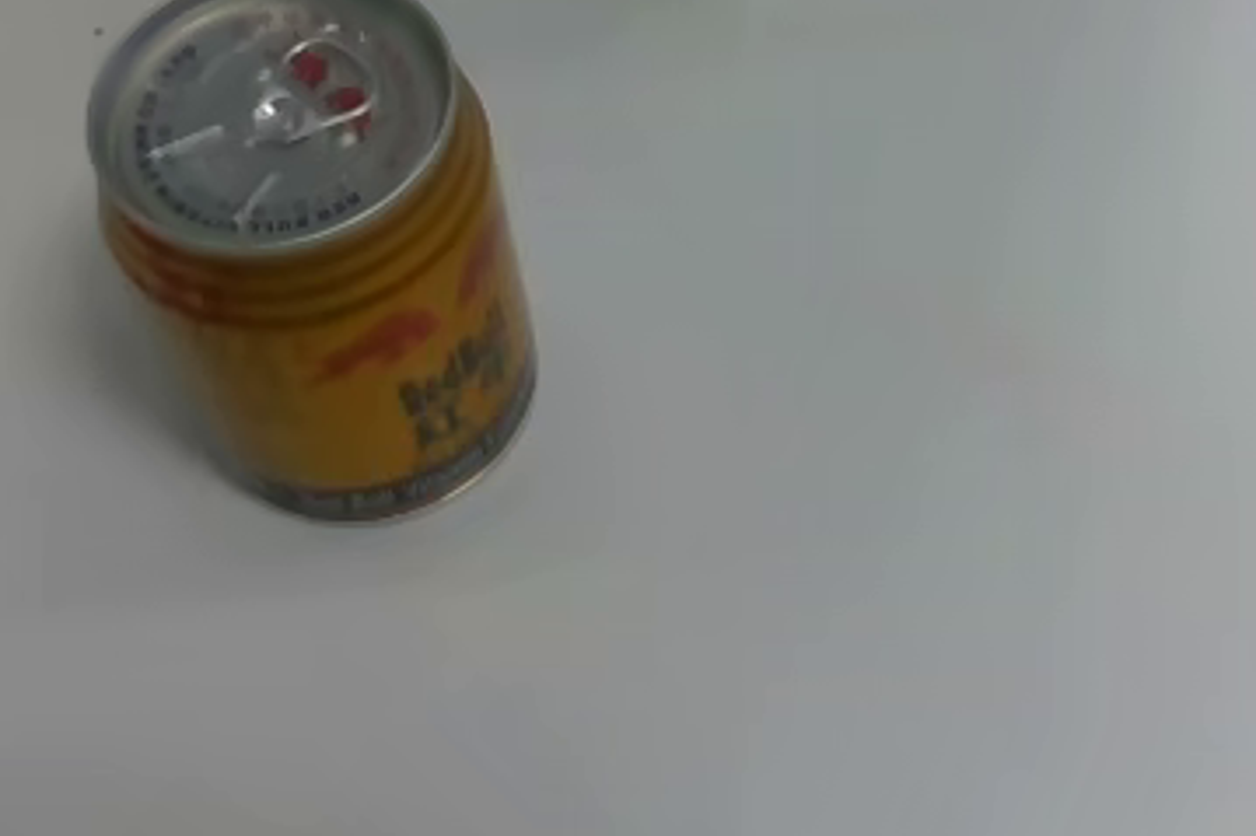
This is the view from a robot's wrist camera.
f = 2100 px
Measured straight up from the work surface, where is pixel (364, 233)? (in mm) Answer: 83mm
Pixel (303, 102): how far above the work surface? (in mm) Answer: 84mm
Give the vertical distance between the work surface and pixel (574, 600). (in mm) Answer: 0mm
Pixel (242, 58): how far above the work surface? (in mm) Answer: 85mm
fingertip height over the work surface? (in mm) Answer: 236mm
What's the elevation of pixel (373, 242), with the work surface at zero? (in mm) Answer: 81mm
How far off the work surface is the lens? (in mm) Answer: 352mm
